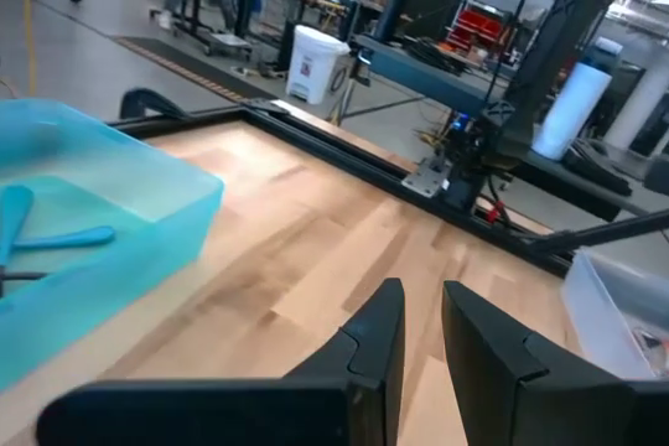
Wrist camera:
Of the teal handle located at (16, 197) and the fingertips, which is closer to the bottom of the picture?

The fingertips.

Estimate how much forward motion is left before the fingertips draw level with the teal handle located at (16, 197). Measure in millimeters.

Around 206mm.

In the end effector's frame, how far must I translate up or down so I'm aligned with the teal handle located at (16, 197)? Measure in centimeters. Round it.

Down: 3cm.

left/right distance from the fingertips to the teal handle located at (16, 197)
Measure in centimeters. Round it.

Left: 30cm.

